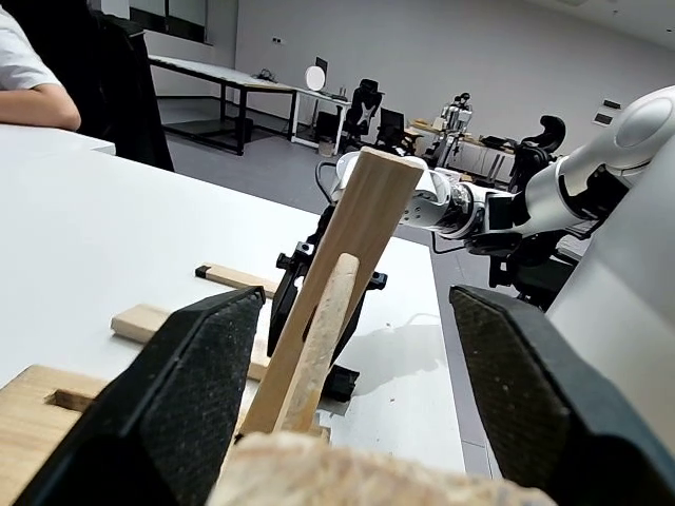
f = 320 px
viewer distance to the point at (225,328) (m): 0.076
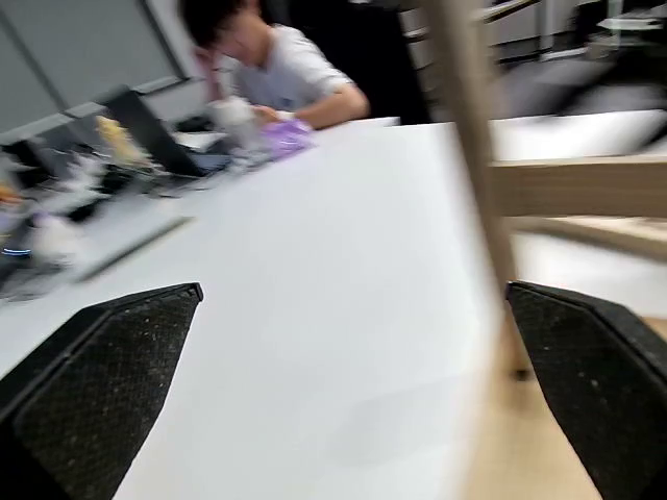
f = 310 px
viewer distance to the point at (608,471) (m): 0.060
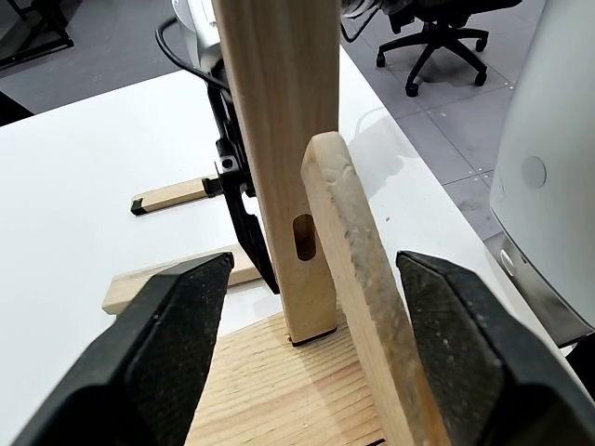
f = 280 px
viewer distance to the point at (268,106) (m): 0.107
